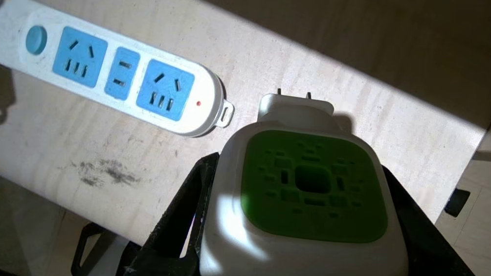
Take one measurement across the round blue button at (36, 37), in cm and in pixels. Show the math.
Real span ~ 2.1 cm
Edges: (32, 54), (40, 26)
Apparent span = sqrt((40 - 32)**2 + (54 - 26)**2) = 29 px
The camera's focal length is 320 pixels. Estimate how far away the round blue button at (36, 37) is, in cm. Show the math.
Depth = focal length * real span / apparent span = 320 * 2.1 / 29 = 23.2 cm
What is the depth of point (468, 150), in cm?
22.9
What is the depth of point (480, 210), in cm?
89.9
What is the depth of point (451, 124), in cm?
22.9
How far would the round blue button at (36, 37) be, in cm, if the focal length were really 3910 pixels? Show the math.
Depth = focal length * real span / apparent span = 3910 * 2.1 / 29 = 283.1 cm
